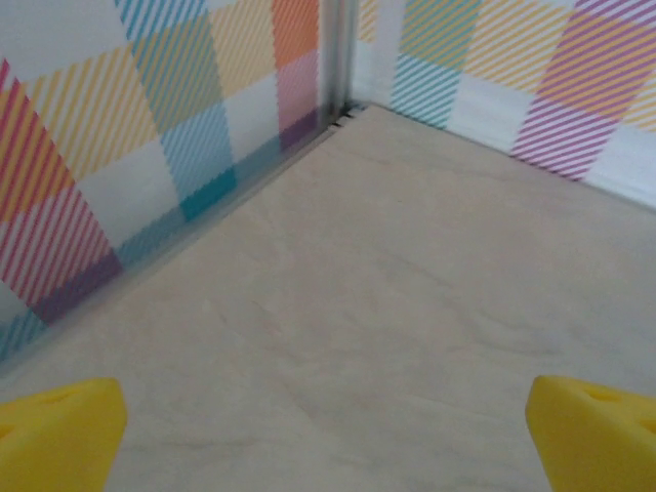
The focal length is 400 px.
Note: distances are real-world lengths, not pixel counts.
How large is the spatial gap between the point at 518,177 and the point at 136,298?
1.411ft

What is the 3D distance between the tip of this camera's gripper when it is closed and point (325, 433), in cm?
21.0

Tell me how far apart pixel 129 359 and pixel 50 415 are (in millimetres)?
269

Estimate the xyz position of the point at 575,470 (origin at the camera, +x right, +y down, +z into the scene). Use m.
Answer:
(0.050, 0.044, 0.078)

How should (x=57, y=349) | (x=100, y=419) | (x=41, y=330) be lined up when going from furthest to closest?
(x=41, y=330) → (x=57, y=349) → (x=100, y=419)

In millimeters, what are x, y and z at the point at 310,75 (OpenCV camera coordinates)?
(-16, -233, 543)

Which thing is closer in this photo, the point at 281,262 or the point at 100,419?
the point at 100,419

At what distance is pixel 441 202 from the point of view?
0.440m

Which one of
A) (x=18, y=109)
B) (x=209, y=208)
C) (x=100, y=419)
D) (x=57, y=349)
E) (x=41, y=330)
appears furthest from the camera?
(x=209, y=208)

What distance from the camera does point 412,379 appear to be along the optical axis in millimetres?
307

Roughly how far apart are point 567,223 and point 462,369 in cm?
22.0

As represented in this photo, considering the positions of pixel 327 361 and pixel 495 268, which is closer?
pixel 327 361

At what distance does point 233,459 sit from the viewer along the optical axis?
0.878 feet

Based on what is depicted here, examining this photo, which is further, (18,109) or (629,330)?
(629,330)

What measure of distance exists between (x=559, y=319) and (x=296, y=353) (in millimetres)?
227

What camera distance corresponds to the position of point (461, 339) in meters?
0.329

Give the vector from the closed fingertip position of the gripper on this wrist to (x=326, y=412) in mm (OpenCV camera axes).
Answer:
(2, 84, 197)

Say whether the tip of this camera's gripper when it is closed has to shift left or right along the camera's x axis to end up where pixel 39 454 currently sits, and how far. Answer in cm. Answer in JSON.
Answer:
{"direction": "left", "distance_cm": 4.8}

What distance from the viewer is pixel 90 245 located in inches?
14.92

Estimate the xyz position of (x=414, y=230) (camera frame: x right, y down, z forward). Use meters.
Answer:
(0.094, -0.018, 0.411)

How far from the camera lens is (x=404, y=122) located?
1.779 feet

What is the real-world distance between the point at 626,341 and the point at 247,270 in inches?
12.99

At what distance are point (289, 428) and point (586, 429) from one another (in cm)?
23.8

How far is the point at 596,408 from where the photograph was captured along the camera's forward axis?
0.073 m

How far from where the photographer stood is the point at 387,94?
0.557 m

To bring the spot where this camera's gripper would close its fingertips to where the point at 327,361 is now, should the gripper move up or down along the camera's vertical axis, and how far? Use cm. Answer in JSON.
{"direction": "down", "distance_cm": 5.4}

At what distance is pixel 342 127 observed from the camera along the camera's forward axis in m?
0.533
